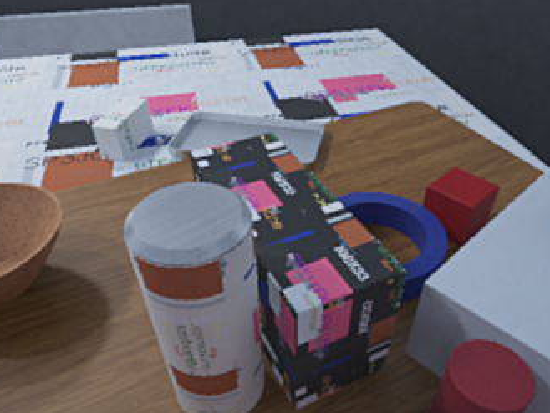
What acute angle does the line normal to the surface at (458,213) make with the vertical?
about 89 degrees
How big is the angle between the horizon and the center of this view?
about 37 degrees
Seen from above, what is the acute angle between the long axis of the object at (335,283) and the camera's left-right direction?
about 65 degrees
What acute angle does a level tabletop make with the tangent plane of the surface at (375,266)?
about 0 degrees
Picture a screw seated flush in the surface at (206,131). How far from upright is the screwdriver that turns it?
about 0 degrees
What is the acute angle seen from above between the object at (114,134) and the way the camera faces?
about 16 degrees
